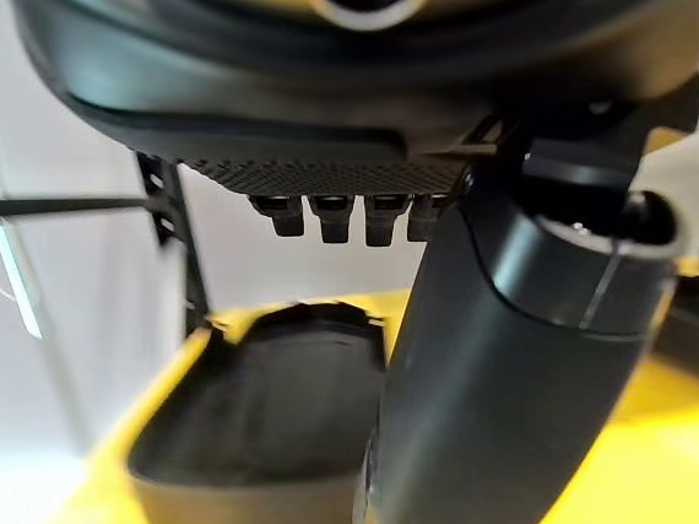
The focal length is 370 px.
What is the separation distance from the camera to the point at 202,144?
0.061 meters

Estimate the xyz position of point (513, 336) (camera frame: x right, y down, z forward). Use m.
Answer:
(0.022, 0.010, 0.050)

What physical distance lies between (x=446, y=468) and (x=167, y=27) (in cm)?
7.4

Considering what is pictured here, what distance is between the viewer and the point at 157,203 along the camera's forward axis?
0.549 metres

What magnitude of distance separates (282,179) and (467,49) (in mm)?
49

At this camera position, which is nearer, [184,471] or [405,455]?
[405,455]

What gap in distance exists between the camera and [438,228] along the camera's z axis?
0.061 m

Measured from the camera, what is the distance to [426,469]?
64 millimetres

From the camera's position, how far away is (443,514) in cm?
6.7

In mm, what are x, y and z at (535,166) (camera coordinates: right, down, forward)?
(25, -13, 51)

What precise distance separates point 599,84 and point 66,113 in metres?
1.000

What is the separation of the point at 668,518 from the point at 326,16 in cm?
23.3

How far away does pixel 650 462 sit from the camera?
18.6cm

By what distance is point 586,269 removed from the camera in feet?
0.148

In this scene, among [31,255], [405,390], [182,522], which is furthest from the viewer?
[31,255]

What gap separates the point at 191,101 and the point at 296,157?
18 millimetres

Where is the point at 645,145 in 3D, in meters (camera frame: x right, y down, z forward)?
(0.039, -0.015, 0.049)

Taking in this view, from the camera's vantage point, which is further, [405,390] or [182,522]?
[182,522]

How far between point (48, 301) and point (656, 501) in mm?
1112

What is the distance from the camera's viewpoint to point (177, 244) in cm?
58.3

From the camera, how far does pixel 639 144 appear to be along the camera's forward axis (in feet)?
0.160

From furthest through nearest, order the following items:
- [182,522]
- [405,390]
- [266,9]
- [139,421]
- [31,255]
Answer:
[31,255] > [139,421] > [182,522] > [405,390] > [266,9]

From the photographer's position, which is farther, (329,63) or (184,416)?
(184,416)
